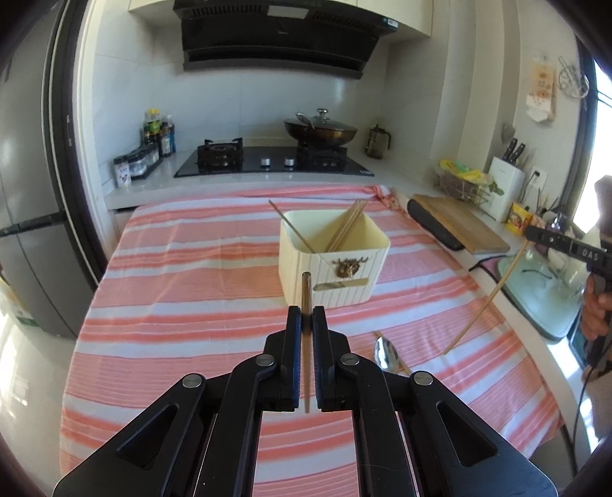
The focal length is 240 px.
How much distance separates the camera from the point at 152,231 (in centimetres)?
52.8

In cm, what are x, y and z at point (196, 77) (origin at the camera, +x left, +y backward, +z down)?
(52.9, -83.3, -86.7)

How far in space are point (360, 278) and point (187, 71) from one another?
4.009ft

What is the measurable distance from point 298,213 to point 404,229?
39.2 cm

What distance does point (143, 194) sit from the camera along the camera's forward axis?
606mm

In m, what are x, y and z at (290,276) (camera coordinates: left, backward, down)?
(0.021, -0.364, 0.036)

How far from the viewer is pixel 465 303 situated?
427 mm

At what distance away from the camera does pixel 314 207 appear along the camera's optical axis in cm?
69.7

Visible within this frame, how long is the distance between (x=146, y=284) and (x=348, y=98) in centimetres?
127.4

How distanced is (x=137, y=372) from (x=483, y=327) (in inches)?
24.95

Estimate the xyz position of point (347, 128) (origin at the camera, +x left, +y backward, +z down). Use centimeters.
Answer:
(-17.5, -85.3, -50.4)

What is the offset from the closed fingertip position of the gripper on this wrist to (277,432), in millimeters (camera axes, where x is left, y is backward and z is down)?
(32, -95, 184)

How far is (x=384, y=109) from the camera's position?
1096mm

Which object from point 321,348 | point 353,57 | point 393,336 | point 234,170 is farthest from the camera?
point 353,57

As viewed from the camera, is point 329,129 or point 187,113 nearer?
point 329,129

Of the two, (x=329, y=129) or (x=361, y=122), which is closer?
(x=329, y=129)

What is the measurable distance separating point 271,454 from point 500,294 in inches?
21.04

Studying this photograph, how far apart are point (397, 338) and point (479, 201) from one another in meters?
0.814

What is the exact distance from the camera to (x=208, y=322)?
0.345 m

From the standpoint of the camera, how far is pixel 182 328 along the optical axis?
0.328 metres

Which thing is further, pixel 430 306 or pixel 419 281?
pixel 419 281

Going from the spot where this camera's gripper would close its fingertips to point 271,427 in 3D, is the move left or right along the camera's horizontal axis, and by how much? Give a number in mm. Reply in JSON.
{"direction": "left", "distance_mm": 40}

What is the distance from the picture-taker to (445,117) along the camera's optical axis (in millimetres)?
754

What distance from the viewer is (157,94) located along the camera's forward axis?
815 mm

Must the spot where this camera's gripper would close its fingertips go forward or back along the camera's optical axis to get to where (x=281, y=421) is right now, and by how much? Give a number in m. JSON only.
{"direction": "forward", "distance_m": 0.109}

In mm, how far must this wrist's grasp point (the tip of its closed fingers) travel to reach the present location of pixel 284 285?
281

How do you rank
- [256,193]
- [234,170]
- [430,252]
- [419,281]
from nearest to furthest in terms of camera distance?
[419,281], [430,252], [256,193], [234,170]
